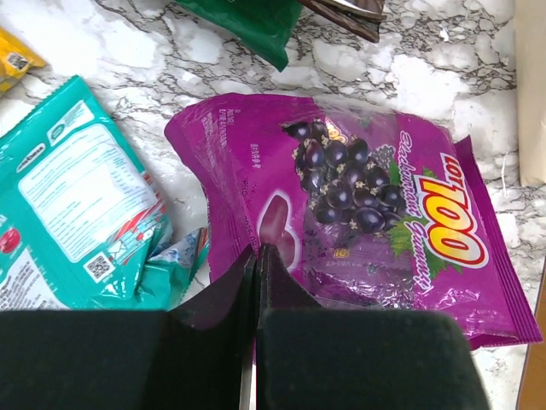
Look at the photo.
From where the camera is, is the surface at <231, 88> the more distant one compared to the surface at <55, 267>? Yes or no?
Yes
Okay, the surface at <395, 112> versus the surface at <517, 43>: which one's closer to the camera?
The surface at <395, 112>
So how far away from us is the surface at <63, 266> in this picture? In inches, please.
Roughly 6.9 inches
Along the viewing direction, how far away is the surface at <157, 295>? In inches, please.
Roughly 7.2 inches
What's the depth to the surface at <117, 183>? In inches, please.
Roughly 7.3 inches
